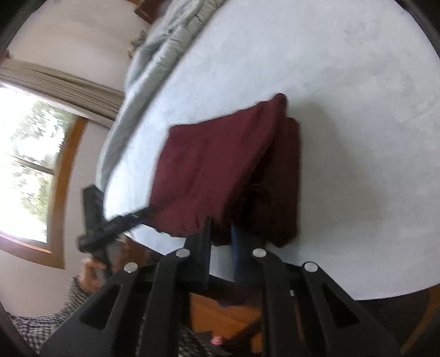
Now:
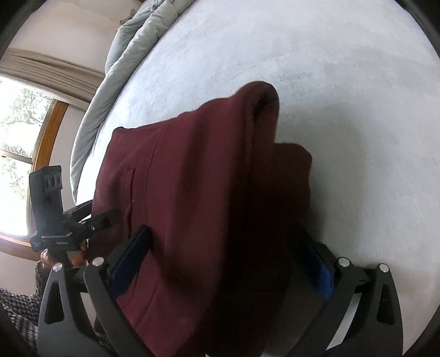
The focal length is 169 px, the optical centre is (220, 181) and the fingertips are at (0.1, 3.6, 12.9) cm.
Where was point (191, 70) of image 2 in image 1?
[224, 88]
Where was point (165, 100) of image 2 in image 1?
[206, 110]
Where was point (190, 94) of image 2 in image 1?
[228, 104]
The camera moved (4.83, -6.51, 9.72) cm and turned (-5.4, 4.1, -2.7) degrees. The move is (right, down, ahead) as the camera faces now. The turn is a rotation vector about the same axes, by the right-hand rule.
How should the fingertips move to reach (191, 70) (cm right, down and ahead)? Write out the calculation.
In image 1: (224, 88)
Lens distortion: too large to triangulate
Depth ≈ 25.0 cm
Right of the camera ≈ -5.2 cm
Down from the camera ≈ -19.9 cm
Offset = (right, down, depth) − fingertips = (-5.2, -19.9, 25.0) − (0.1, 3.6, 12.9) = (-5.3, -23.5, 12.1) cm
Would the fingertips close on that exact spot? no
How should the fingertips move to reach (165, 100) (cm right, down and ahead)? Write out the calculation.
In image 1: (206, 110)
Lens distortion: too large to triangulate
Depth ≈ 27.4 cm
Right of the camera ≈ -10.0 cm
Down from the camera ≈ -14.9 cm
Offset = (right, down, depth) − fingertips = (-10.0, -14.9, 27.4) − (0.1, 3.6, 12.9) = (-10.1, -18.5, 14.5) cm
Would the fingertips close on that exact spot? no
